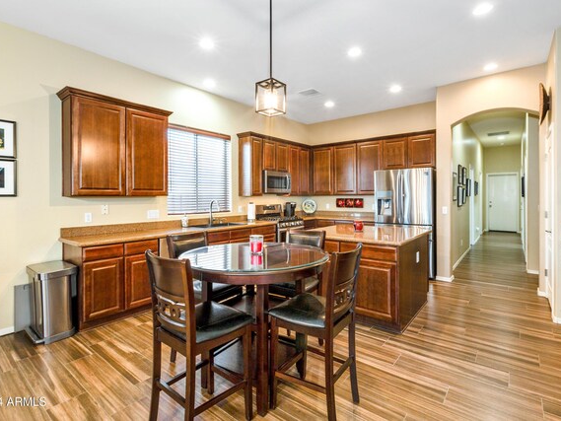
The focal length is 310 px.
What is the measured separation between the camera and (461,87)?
4.50m

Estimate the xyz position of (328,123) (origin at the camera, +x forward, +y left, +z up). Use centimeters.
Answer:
(689, -110, 197)

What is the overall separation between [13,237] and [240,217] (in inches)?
121

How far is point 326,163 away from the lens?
21.6ft

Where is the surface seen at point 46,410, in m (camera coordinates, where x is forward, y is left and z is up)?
(1.98, 1.47, -1.26)

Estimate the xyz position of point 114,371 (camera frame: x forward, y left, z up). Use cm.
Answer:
(242, 128, -125)

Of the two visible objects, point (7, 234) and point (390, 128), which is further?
point (390, 128)

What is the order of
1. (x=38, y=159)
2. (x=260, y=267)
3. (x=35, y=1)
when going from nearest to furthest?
(x=260, y=267), (x=35, y=1), (x=38, y=159)

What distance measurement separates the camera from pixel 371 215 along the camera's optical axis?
20.4ft

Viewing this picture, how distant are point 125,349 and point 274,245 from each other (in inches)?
63.2

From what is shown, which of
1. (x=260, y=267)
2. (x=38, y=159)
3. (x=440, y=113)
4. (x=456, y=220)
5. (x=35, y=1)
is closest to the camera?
(x=260, y=267)

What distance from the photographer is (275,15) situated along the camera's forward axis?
2923 mm

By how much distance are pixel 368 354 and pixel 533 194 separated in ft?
15.1

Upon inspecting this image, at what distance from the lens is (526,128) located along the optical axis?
524 centimetres

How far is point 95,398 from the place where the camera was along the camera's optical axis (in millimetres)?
2086

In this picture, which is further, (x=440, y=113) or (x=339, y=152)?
(x=339, y=152)

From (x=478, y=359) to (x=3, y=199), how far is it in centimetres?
460

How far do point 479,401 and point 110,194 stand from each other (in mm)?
3930

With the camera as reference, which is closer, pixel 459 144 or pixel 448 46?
pixel 448 46

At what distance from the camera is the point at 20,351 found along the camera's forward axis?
276cm

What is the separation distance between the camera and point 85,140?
3.36m

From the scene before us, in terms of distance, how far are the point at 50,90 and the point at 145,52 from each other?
3.57 ft

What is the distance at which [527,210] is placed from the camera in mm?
5145
